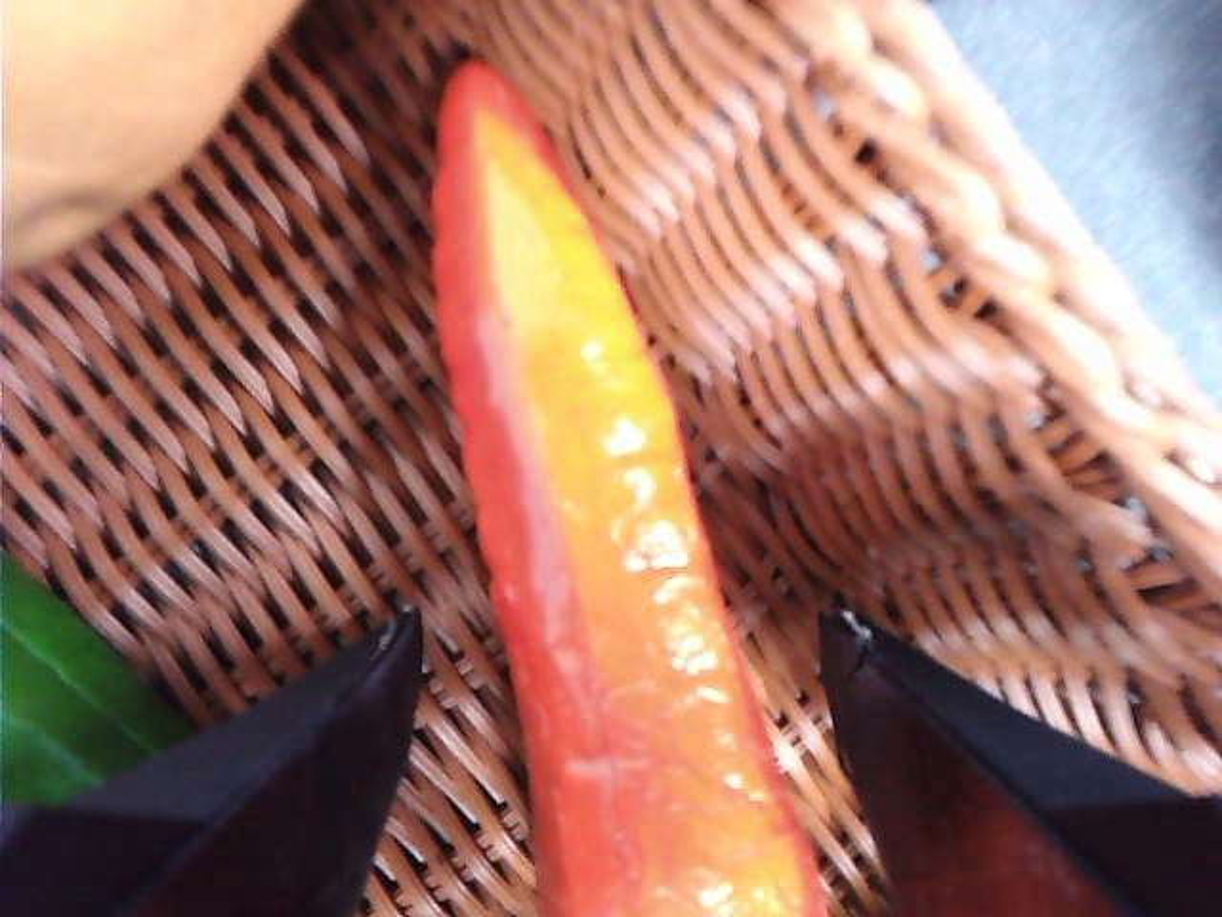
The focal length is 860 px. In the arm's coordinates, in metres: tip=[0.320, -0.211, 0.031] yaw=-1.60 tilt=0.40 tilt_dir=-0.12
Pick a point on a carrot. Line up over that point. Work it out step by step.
Carrot: pixel (590, 574)
Spot straight below the gripper: (621, 621)
Offset right in the picture ≈ -0.004 m
Offset up in the picture ≈ 0.011 m
Picture right, in the arm's axes = (cos(yaw), sin(yaw)) = (cos(-1.60), sin(-1.60)) = (-0.029, -1.000)
Picture up, in the arm's axes = (-sin(yaw), cos(yaw)) = (1.000, -0.029)
Move = offset right × picture right + offset up × picture up = -0.004 × (-0.029, -1.000) + 0.011 × (1.000, -0.029) = (0.011, 0.004) m
Goal = tip + move = (0.320, -0.211) + (0.011, 0.004) = (0.331, -0.207) m
Distance to move = √(0.011² + 0.004²) = 0.012 m
Lined up already (within 0.02 m)? 0.012 < 0.02, so yes
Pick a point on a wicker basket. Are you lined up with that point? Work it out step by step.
Wicker basket: pixel (955, 383)
Spot straight below the gripper: (621, 621)
Offset right in the picture ≈ 0.040 m
Offset up in the picture ≈ 0.035 m
Picture right, in the arm's axes = (cos(yaw), sin(yaw)) = (cos(-1.60), sin(-1.60)) = (-0.029, -1.000)
Picture up, in the arm's axes = (-sin(yaw), cos(yaw)) = (1.000, -0.029)
Move = offset right × picture right + offset up × picture up = 0.040 × (-0.029, -1.000) + 0.035 × (1.000, -0.029) = (0.034, -0.041) m
Goal = tip + move = (0.320, -0.211) + (0.034, -0.041) = (0.354, -0.252) m
Distance to move = √(0.034² + (-0.041)²) = 0.053 m
Lined up (within 0.02 m)? 0.053 ≥ 0.02, so no
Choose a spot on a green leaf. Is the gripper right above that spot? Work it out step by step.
Green leaf: pixel (60, 690)
Spot straight below the gripper: (621, 621)
Offset right in the picture ≈ -0.074 m
Offset up in the picture ≈ -0.004 m
Picture right, in the arm's axes = (cos(yaw), sin(yaw)) = (cos(-1.60), sin(-1.60)) = (-0.029, -1.000)
Picture up, in the arm's axes = (-sin(yaw), cos(yaw)) = (1.000, -0.029)
Move = offset right × picture right + offset up × picture up = -0.074 × (-0.029, -1.000) + (-0.004) × (1.000, -0.029) = (-0.002, 0.074) m
Goal = tip + move = (0.320, -0.211) + (-0.002, 0.074) = (0.318, -0.137) m
Distance to move = √((-0.002)² + 0.074²) = 0.074 m
Lined up (within 0.02 m)? 0.074 ≥ 0.02, so no
